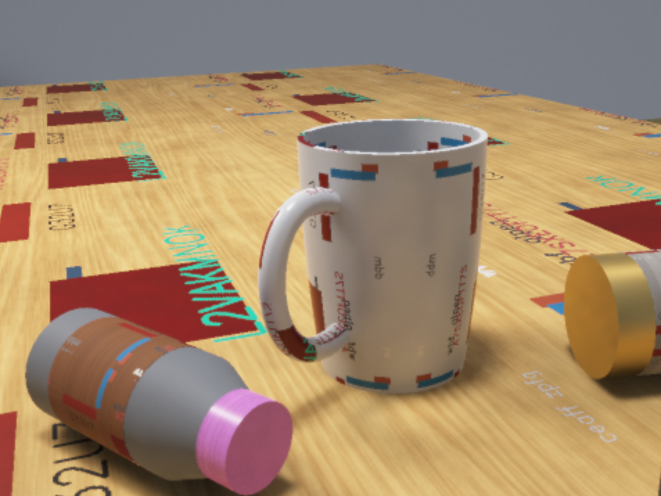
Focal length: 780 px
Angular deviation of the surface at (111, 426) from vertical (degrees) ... 3
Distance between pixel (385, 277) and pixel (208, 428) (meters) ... 0.093
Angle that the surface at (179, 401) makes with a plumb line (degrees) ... 45
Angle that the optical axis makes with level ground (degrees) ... 19
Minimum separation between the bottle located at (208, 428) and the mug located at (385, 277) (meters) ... 0.019
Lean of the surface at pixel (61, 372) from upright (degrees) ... 29
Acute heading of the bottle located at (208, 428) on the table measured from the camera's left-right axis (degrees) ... 39
